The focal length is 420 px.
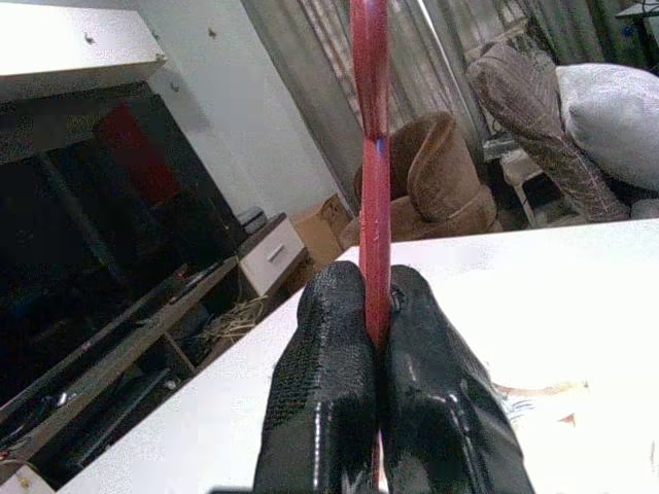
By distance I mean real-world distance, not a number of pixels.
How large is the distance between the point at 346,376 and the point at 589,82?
39.91 inches

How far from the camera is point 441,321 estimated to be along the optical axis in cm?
7.0

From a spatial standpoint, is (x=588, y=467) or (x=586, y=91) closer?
(x=588, y=467)

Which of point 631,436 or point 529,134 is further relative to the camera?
point 529,134

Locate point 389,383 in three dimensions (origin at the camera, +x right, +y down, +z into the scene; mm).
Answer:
(9, 21, 64)

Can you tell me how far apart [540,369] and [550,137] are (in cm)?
64.6

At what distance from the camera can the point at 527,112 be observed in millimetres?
779

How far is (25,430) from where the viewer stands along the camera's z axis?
1.088m

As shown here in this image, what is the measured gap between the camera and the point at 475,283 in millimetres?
420

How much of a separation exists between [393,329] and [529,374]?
0.238 m

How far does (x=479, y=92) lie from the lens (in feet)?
2.632

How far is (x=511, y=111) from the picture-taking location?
787mm

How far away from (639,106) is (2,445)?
62.31 inches

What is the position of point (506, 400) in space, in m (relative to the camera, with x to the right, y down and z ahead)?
(0.106, 0.095, 0.256)

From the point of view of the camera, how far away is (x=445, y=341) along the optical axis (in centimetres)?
6.6

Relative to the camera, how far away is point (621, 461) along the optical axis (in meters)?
0.195

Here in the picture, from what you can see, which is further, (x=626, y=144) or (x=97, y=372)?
(x=97, y=372)

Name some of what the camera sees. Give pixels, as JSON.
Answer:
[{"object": "hanger", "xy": [373, 185]}]
